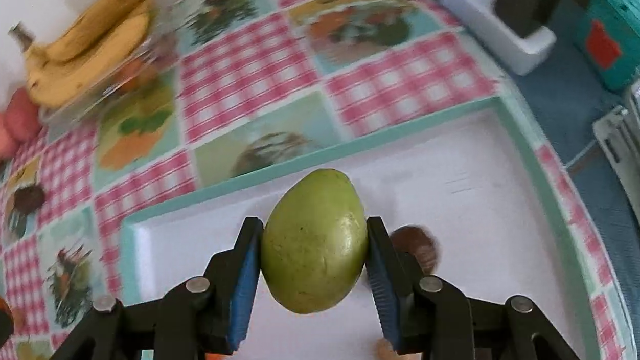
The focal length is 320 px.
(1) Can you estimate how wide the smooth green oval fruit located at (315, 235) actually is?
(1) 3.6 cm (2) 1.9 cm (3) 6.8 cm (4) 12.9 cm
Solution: 1
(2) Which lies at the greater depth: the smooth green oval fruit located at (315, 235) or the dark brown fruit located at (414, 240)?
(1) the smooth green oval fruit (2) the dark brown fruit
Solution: 2
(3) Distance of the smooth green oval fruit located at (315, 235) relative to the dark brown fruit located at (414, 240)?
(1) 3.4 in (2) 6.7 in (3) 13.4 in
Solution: 1
